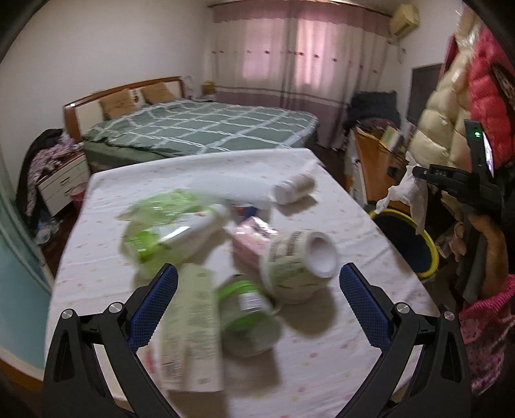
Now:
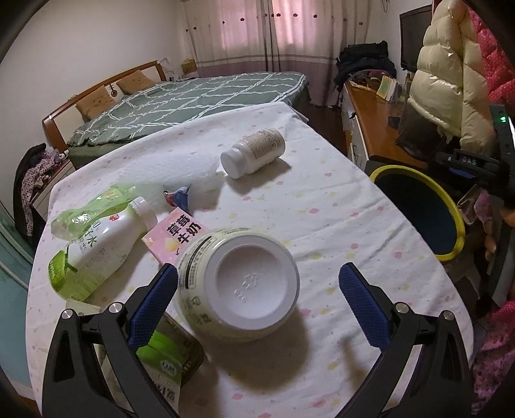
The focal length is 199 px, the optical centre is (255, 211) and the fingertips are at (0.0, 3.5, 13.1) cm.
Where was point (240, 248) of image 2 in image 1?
[317, 238]
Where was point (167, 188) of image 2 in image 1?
[232, 202]
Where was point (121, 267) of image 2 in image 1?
[196, 254]
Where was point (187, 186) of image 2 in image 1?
[250, 203]
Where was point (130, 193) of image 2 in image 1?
[199, 199]
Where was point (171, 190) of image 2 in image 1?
[236, 204]
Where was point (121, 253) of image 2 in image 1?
[200, 243]
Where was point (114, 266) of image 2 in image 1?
[192, 252]
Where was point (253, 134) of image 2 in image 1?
[296, 175]
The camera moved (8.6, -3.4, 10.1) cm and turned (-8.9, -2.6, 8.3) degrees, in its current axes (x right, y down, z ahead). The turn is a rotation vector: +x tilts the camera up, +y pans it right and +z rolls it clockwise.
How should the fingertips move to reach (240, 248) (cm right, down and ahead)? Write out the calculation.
Same point in image 1: (317, 238)
Lens distortion: small
Corrected for the turn = (317, 238) rotated by (8.9, 2.6, -8.3) degrees = (328, 197)
Disparity in x = 328 - 240 = 88 px
Pixels from centre = 328 - 255 = 73 px
Depth = (focal length · move right - pixels from centre · move ahead) / disparity = (199 · 8.6 - 73 · 10.1) / 88 = (1711.4 - 737.3) / 88 = 974.1 / 88 = 11.1 cm
Right of the camera = (x - centre x) · depth / focal length = (240 - 255) · 11.1 / 199 = -0.8 cm
Down from the camera = (y - centre y) · depth / focal length = (248 - 211) · 11.1 / 199 = 2.1 cm
From the fingertips = (right, down, depth) - fingertips = (-0.8, 2.1, 11.1) - (0.0, 3.5, 13.1) = (-0.8, -1.4, -2.0) cm
Between the fingers? no
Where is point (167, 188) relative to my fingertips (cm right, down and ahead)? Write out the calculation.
Same point in image 1: (232, 202)
Lens distortion: too large to triangulate
Estimated depth ≈ 22.8 cm
Right of the camera ≈ -10.9 cm
Down from the camera ≈ -2.8 cm
From the fingertips = (right, down, depth) - fingertips = (-10.9, -2.8, 22.8) - (0.0, 3.5, 13.1) = (-10.9, -6.3, 9.7) cm
Between the fingers? no
